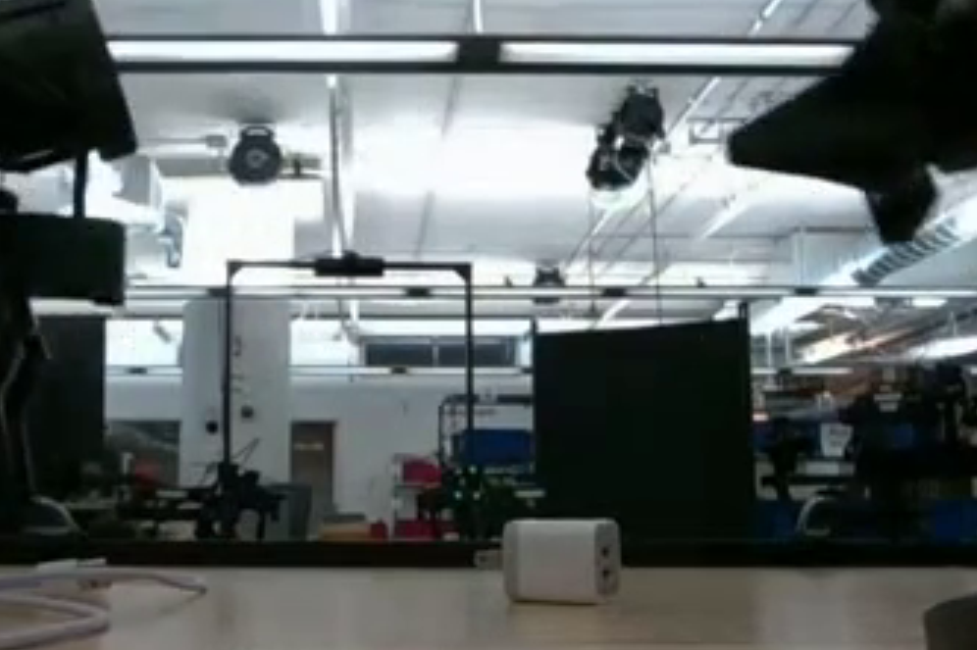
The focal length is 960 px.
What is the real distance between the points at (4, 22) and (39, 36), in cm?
2.1
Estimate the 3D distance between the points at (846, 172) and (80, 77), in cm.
33.3
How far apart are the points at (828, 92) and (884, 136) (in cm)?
3.2
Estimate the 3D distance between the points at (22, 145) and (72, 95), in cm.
3.3
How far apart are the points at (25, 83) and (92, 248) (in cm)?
7.3
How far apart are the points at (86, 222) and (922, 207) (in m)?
0.382
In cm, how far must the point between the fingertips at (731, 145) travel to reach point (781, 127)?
2.2
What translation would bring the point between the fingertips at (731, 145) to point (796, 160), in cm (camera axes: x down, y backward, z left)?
0.9, 0.8, -2.5
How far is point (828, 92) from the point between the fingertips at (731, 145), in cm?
4.2
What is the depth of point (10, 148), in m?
0.421
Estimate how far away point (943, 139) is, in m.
0.412
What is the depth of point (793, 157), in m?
0.418
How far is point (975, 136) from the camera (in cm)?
40.3
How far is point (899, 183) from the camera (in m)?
0.419
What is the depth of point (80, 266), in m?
0.412
